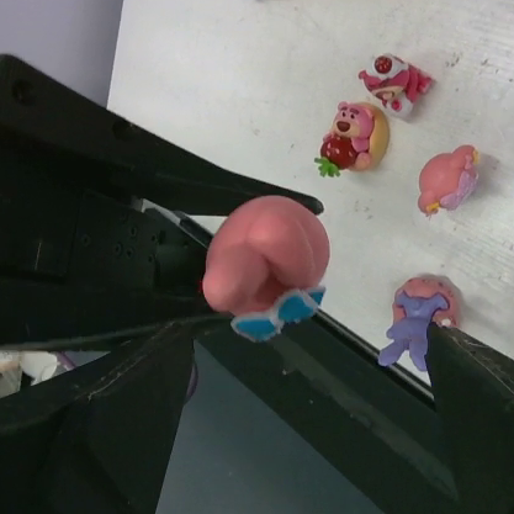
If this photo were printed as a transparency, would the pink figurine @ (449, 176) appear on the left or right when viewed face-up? right
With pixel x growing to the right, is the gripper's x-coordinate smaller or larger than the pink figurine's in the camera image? smaller
